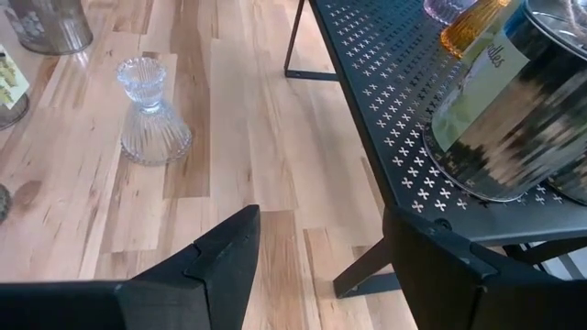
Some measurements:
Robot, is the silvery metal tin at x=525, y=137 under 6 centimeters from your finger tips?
no
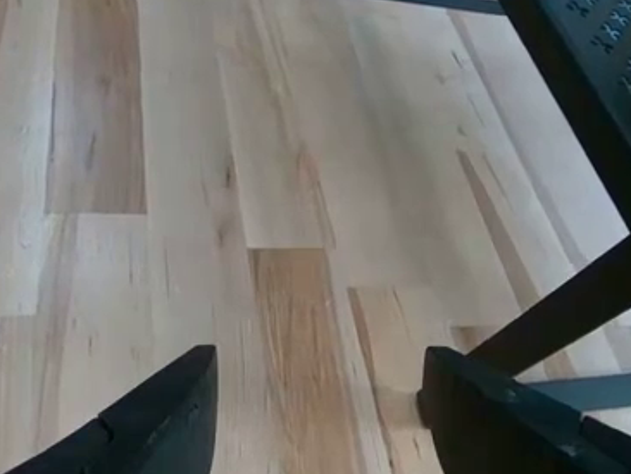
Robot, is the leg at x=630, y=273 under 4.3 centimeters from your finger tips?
no
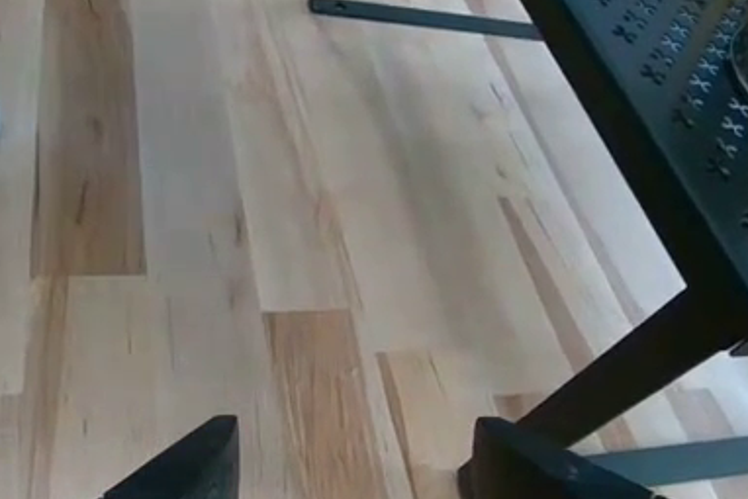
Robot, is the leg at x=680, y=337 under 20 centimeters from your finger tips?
yes
